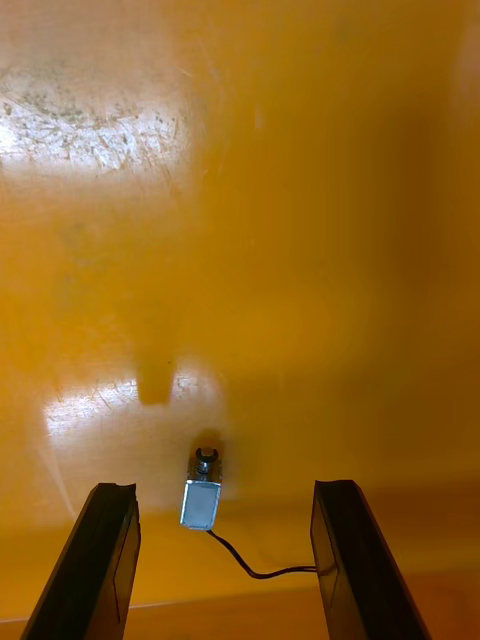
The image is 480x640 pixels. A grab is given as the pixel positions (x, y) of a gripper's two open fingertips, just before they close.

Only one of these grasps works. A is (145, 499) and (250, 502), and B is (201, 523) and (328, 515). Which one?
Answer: A

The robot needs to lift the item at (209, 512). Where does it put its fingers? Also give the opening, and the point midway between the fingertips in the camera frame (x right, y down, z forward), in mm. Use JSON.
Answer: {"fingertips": [[147, 478], [251, 483]], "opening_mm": 34, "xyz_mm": [-10, 55, 127]}

